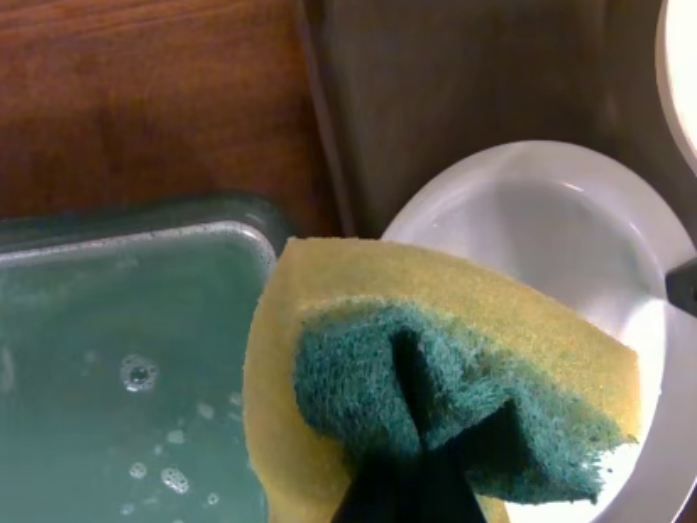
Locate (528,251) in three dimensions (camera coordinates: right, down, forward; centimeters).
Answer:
(8.0, -0.5, 23.7)

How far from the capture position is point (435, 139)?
0.24 m

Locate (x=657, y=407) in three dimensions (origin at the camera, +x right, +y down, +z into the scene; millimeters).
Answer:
(151, 71, 250)

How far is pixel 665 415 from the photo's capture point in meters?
0.25

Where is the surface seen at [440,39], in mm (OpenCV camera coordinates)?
(42, -98, 243)

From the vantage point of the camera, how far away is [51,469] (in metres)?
0.20

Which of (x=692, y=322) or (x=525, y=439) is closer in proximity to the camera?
(x=525, y=439)

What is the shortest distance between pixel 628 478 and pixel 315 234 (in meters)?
0.19

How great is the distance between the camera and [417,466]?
0.08m

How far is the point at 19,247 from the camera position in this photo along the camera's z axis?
7.89 inches

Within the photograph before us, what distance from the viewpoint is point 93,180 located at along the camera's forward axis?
0.713 ft

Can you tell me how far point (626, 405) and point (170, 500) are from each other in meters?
0.18

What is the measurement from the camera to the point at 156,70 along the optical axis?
222mm

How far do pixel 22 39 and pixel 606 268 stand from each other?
254 mm

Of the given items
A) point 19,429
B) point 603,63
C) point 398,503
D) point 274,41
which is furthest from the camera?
point 603,63

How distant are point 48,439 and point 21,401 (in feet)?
0.05

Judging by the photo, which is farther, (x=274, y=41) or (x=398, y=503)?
(x=274, y=41)

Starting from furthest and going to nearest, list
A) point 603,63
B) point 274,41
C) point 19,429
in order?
point 603,63 > point 274,41 > point 19,429

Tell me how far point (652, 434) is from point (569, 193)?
4.89 inches

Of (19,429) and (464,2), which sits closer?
(19,429)

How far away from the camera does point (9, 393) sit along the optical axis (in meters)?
0.20

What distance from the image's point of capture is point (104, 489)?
0.679 feet

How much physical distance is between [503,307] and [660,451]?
0.22 meters
